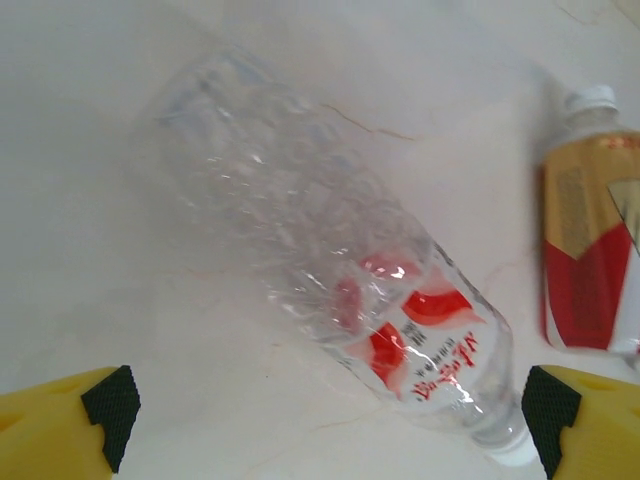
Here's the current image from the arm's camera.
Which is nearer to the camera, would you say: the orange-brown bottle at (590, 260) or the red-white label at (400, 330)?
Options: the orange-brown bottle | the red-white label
the red-white label

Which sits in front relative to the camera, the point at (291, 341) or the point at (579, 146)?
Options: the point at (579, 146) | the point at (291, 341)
the point at (291, 341)

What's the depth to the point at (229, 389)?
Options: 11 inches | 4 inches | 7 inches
7 inches

